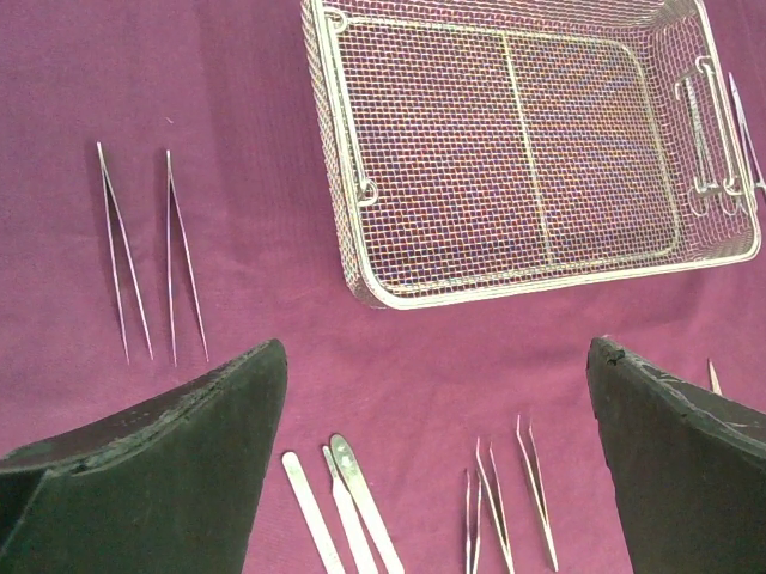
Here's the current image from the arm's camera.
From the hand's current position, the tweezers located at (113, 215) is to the left.
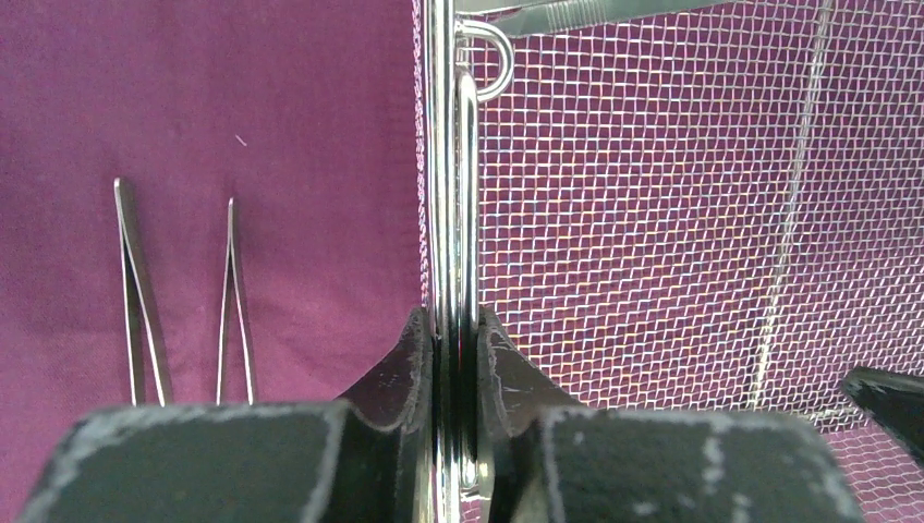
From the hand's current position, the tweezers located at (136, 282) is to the left.
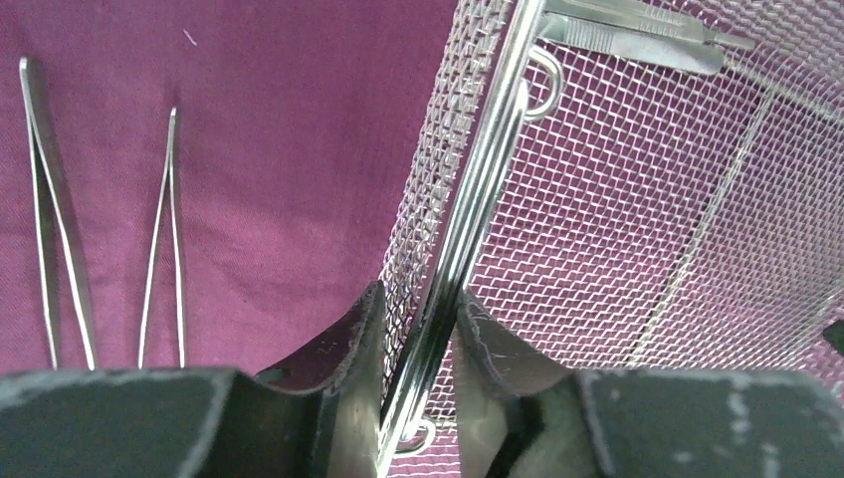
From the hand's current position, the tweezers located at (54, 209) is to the left.
